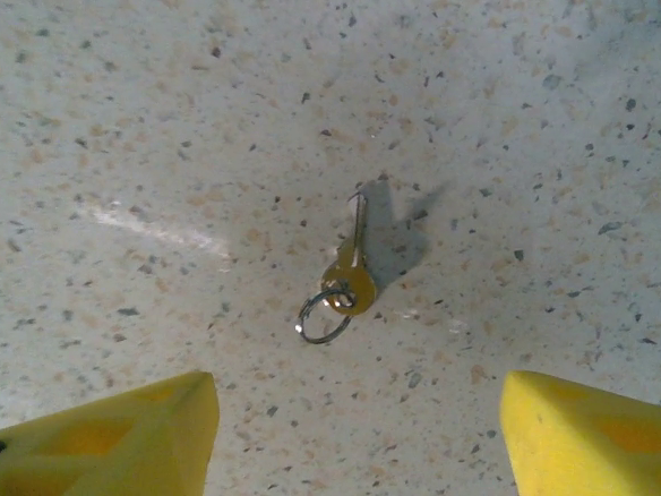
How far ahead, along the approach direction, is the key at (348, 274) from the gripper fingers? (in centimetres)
2.3cm.
